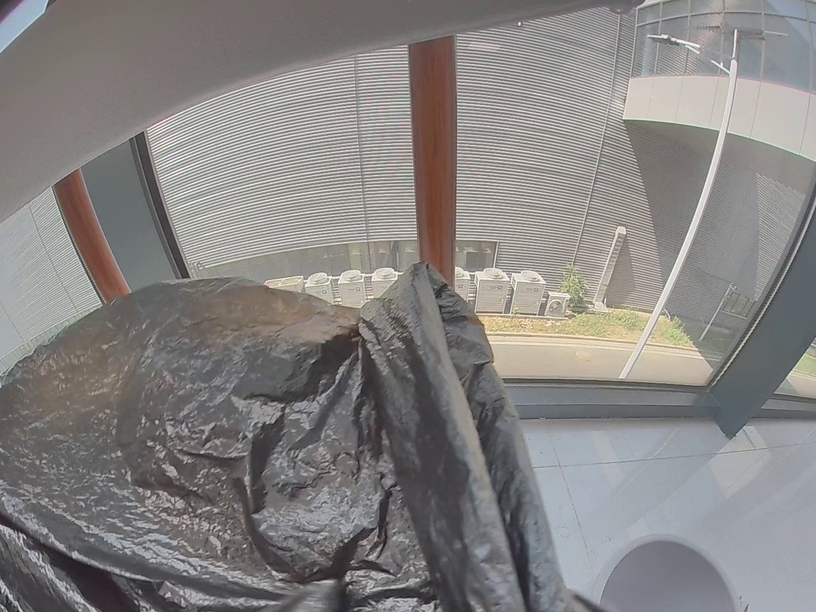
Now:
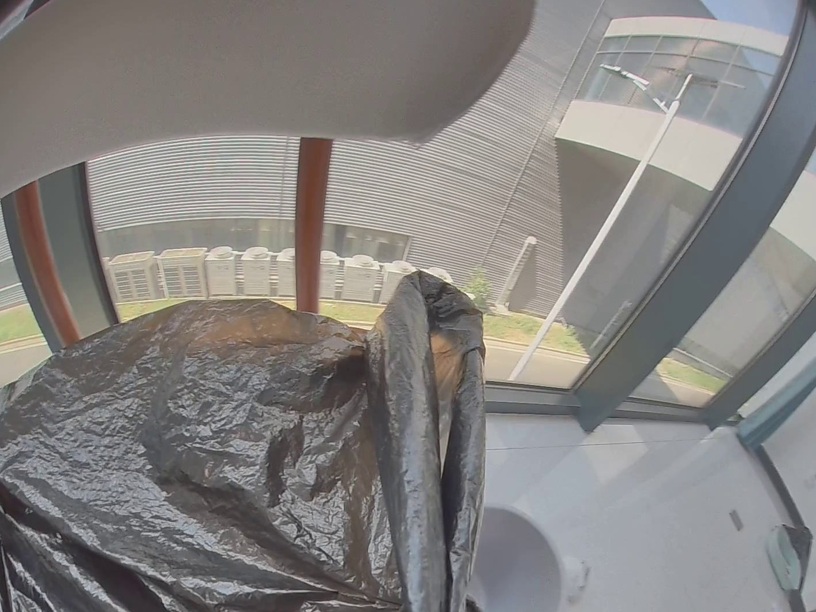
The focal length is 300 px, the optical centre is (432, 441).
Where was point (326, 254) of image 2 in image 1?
hidden
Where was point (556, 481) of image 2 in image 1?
[703, 497]
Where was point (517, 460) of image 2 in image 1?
[660, 473]
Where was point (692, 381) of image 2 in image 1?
out of view
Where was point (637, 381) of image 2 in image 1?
[784, 374]
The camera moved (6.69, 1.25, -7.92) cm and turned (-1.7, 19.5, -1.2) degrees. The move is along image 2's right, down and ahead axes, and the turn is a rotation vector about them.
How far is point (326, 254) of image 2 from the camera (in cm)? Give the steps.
In image 1: hidden, so can't triangulate
Estimated depth ≈ 53.6 cm
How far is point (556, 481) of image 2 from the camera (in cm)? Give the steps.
In image 1: (703, 497)
Lens distortion: too large to triangulate
Estimated depth ≈ 87.2 cm
